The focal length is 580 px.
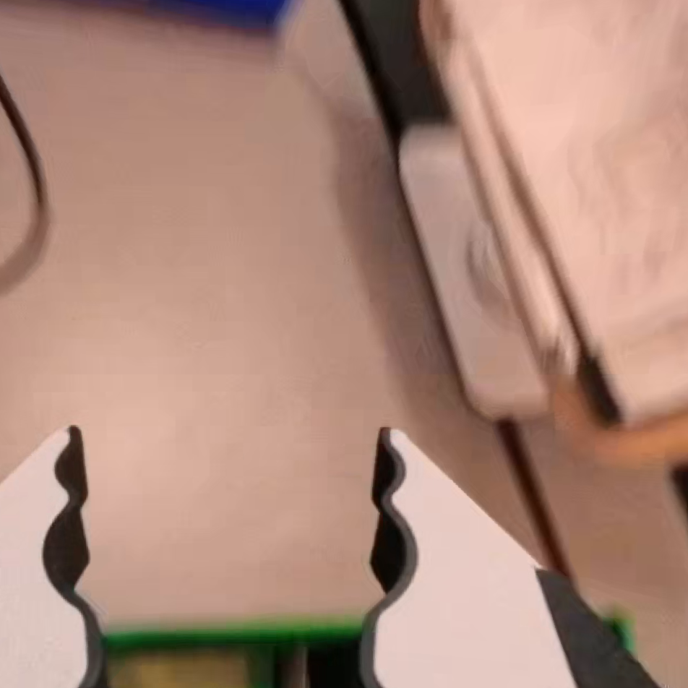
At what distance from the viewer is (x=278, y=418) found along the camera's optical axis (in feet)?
1.227

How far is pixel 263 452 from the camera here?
0.358 meters

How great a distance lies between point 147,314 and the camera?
35.3 cm

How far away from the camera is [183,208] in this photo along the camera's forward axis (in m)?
0.400

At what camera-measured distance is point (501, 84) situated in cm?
41.0

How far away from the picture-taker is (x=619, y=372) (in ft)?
1.204

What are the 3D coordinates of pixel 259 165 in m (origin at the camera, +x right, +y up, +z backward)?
(-0.069, 0.120, -0.450)

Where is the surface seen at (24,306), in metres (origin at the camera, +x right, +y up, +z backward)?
(-0.183, 0.021, -0.313)

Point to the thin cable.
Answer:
[26, 145]

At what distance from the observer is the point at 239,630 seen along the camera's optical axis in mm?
201

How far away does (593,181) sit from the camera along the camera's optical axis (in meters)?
0.386
